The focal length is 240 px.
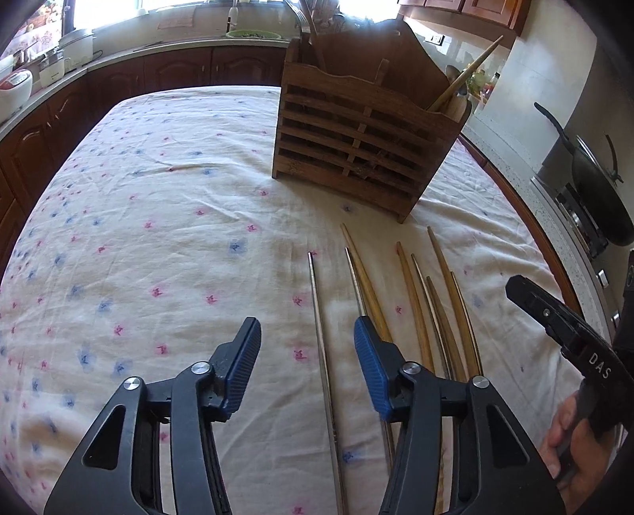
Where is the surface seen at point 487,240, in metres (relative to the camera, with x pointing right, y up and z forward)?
(0.235, 0.025, 0.252)

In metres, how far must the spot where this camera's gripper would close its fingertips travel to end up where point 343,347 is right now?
0.036

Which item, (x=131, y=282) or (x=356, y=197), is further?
(x=356, y=197)

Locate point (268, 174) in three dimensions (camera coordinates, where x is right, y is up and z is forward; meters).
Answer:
(-0.036, 0.084, 0.229)

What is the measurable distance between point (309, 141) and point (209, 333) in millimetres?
173

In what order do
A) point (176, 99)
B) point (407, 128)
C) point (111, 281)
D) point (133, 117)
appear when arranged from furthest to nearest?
point (176, 99)
point (133, 117)
point (407, 128)
point (111, 281)

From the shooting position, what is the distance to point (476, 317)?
7.12 inches

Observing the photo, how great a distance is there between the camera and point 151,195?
186mm

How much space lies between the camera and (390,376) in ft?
0.240

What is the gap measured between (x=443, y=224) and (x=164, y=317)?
0.283 meters

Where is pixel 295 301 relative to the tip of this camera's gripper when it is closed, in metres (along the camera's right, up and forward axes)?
(-0.006, 0.008, 0.029)

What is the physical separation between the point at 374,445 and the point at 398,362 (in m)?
0.080

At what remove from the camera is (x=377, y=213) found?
228 mm

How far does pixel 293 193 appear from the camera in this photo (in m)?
0.220

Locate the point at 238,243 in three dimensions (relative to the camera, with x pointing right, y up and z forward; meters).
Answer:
(-0.049, 0.012, 0.176)

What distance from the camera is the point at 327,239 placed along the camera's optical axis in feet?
0.643

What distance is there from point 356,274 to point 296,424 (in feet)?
0.371

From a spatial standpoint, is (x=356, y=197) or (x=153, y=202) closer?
(x=153, y=202)

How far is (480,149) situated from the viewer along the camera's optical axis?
0.426 m

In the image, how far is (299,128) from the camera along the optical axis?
7.35 inches

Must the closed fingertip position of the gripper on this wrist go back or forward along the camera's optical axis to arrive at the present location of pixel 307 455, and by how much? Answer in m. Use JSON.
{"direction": "back", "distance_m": 0.026}

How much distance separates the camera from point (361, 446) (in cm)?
11.1

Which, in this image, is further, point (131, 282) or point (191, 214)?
point (191, 214)

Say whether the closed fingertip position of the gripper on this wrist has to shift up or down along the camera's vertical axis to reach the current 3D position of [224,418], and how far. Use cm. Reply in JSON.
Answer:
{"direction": "down", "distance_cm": 1.7}

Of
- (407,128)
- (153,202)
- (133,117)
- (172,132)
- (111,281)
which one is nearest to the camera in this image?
(111,281)

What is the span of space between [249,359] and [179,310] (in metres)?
0.071

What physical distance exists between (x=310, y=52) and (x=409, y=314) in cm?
22.7
